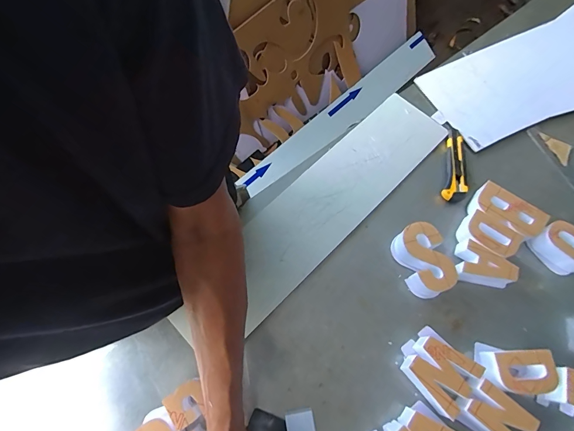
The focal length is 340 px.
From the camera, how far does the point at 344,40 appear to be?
1495 millimetres

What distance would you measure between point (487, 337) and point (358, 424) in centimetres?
24.2

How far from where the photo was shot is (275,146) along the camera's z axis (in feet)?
4.992

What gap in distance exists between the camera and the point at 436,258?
53.6 centimetres

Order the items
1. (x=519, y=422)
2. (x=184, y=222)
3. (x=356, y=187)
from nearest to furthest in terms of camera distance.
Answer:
(x=184, y=222) < (x=519, y=422) < (x=356, y=187)

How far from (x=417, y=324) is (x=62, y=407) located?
527mm

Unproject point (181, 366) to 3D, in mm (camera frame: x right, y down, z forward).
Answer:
(-162, 233, 524)

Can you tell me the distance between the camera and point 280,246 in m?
0.591

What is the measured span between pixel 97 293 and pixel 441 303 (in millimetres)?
497

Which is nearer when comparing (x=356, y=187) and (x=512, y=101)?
(x=356, y=187)

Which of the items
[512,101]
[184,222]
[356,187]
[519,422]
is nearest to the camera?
[184,222]

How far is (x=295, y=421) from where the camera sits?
1.593 feet

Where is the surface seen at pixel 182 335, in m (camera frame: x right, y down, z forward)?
(-0.163, 0.187, 0.533)

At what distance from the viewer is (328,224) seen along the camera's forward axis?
60.1cm

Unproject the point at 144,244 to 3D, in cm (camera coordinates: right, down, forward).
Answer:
(-13.0, 2.6, 31.1)

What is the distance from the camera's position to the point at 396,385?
513mm

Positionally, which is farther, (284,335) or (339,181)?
(339,181)

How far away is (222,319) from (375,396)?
0.305 metres

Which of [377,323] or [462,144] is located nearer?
[377,323]

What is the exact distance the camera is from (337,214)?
0.607 m

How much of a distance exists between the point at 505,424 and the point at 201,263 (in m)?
0.459

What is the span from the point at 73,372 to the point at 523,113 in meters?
0.911

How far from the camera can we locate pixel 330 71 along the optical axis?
5.047ft
